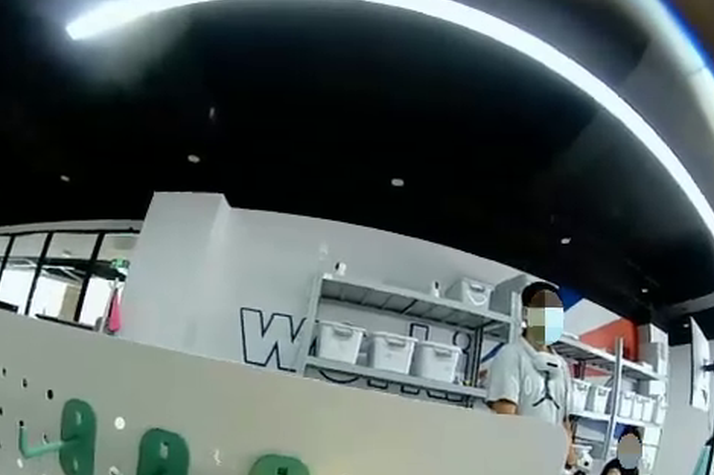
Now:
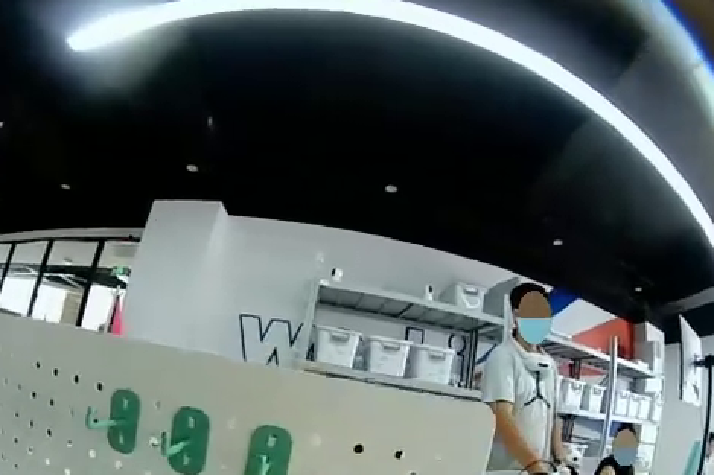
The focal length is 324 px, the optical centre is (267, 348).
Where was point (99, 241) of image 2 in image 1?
[99, 233]
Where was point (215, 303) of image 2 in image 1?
[215, 297]
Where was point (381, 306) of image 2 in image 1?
[386, 302]
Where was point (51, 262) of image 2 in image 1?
[50, 255]
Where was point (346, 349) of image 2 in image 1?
[349, 345]
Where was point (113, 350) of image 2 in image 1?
[66, 349]
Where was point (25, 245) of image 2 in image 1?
[23, 238]
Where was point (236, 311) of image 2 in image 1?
[237, 304]
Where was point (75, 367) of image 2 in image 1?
[25, 370]
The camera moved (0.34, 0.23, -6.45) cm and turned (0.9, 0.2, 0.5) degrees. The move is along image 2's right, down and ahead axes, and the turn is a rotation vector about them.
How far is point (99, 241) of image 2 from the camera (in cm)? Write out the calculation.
Same point in image 1: (99, 233)
Lens distortion: too large to triangulate
Depth ~ 371.4 cm
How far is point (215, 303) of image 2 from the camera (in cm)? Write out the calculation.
Same point in image 1: (215, 297)
Lens distortion: small
Without the rotation = (215, 297) rotated by (-0.9, -0.2, -0.5) degrees = (214, 303)
Disparity in x = 214 - 215 = -1 px, too small to triangulate
Depth ~ 278.7 cm
